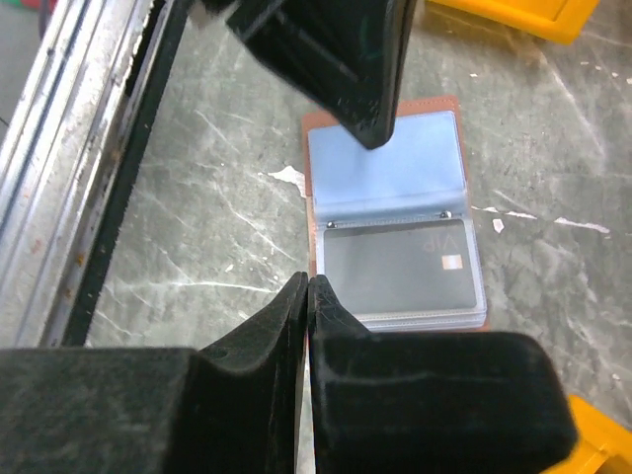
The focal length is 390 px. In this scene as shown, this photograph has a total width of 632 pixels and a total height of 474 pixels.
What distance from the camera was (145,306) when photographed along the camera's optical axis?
26.5cm

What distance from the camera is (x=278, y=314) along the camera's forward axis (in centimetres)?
10.2

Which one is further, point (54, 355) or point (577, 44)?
point (577, 44)

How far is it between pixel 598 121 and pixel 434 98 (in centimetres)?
10.5

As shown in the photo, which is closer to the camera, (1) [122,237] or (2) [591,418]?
(2) [591,418]

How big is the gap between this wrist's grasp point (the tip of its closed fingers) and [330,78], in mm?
82

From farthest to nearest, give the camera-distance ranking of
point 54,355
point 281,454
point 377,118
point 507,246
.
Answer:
point 507,246 → point 377,118 → point 281,454 → point 54,355

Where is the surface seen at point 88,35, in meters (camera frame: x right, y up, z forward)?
(-0.195, 0.165, 0.319)

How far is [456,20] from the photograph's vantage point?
0.275m

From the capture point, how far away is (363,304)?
227mm

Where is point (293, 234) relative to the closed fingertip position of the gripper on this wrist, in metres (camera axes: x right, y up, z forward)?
(-0.017, 0.017, 0.111)

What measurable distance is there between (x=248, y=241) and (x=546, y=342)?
0.194 meters

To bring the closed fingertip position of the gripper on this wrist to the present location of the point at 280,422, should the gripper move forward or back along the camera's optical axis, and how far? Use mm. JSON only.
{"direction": "back", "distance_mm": 86}

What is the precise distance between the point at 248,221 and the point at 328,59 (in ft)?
0.459

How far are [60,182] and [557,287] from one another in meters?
0.354

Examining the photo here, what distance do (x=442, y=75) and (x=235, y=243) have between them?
184 mm

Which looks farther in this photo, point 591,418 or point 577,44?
point 577,44

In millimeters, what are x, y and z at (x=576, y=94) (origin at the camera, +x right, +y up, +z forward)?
(166, 92, 252)

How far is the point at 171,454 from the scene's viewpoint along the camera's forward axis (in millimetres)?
29

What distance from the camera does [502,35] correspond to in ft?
0.877

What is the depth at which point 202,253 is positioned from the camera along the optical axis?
0.267 meters

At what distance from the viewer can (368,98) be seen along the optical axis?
0.165 meters

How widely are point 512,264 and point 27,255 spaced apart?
1.113 ft

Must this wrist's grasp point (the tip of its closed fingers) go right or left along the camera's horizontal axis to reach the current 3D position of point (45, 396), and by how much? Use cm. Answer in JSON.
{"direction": "left", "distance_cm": 1.9}

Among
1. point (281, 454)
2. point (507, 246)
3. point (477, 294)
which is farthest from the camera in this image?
point (507, 246)

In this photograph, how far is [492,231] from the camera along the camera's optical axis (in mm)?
242

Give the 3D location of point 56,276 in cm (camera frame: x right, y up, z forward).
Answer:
(-19.4, -3.0, 28.0)
